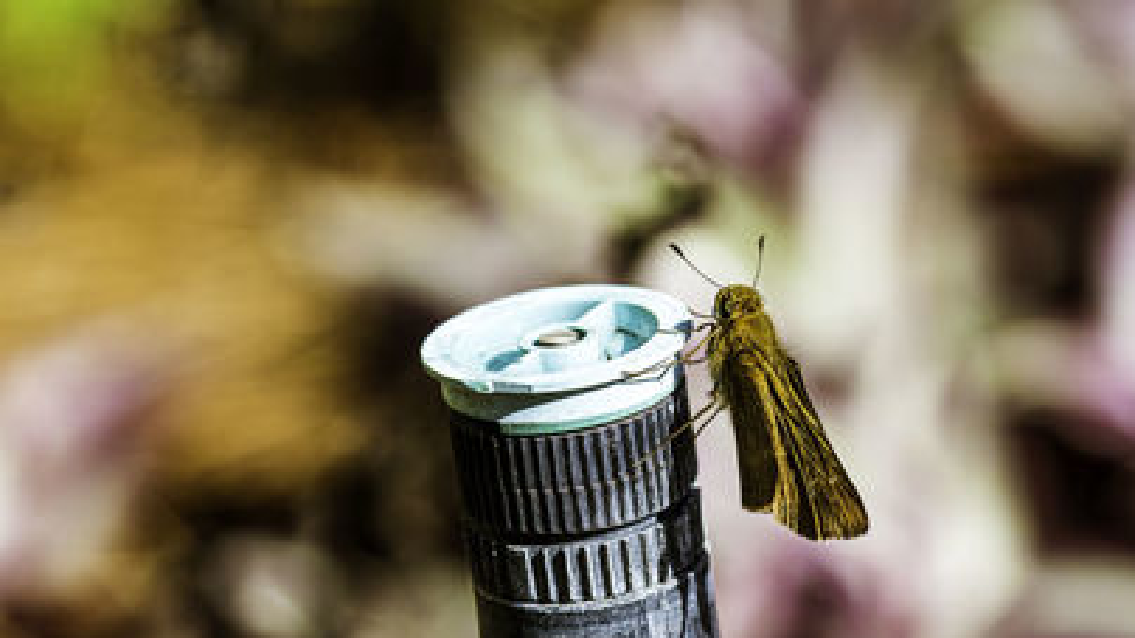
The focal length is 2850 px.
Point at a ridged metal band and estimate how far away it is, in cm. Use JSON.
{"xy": [574, 473], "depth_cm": 22.1}
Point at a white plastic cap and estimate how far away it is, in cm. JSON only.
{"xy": [560, 355], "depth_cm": 22.4}
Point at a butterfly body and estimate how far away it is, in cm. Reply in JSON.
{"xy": [776, 425], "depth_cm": 23.7}
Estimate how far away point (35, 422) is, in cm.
29.8
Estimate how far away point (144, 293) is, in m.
0.302
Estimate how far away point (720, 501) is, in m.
0.305
